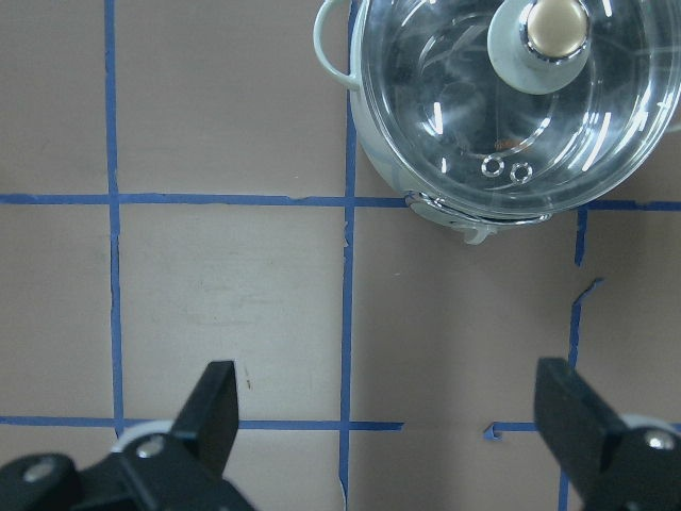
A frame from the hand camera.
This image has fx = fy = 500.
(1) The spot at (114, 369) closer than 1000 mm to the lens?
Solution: Yes
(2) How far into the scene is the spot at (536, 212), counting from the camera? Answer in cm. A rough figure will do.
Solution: 37 cm
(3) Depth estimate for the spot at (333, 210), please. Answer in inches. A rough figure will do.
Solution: 20 in
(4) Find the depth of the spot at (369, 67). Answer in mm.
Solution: 367 mm
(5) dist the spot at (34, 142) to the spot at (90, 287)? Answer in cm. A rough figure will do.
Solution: 16 cm
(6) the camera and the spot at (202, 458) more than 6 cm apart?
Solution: Yes
